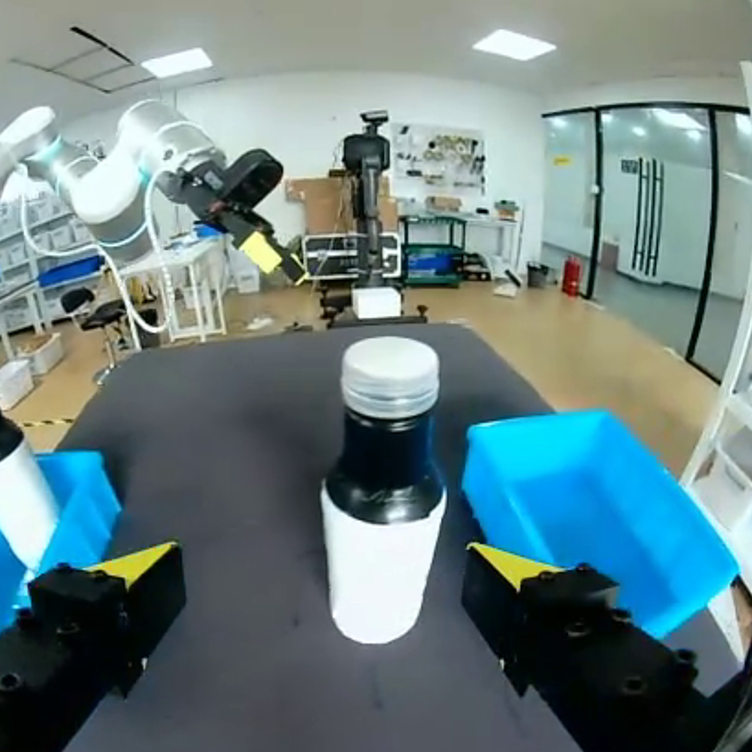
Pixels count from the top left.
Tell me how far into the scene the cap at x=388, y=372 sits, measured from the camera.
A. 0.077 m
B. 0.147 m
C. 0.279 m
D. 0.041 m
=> B.
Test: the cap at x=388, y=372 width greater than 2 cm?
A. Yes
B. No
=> A.
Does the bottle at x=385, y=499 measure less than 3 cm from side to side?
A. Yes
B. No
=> B.
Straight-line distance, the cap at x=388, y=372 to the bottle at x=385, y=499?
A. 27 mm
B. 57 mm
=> B.
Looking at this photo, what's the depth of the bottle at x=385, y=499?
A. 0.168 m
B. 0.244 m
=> A.
